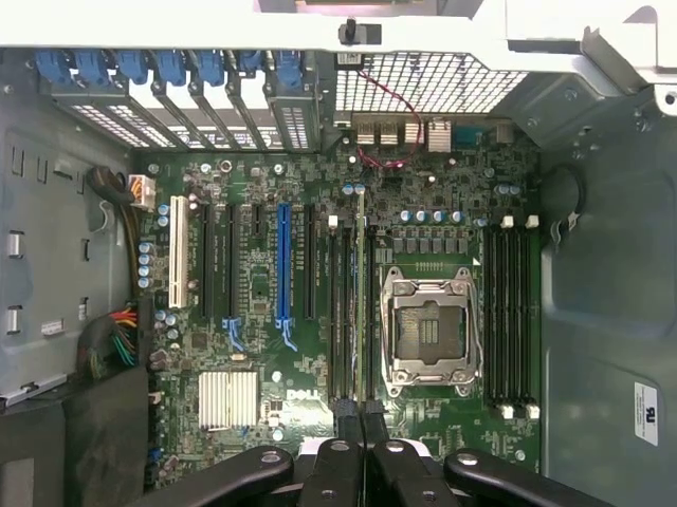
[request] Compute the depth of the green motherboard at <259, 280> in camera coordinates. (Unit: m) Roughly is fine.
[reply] ~0.33m
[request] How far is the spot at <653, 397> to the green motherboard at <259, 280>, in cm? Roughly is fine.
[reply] ~26cm
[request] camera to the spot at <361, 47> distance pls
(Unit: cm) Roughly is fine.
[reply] ~19cm
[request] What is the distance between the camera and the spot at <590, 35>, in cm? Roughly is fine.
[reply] ~20cm
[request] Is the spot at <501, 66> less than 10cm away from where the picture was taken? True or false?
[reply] false
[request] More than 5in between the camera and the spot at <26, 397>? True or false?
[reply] true
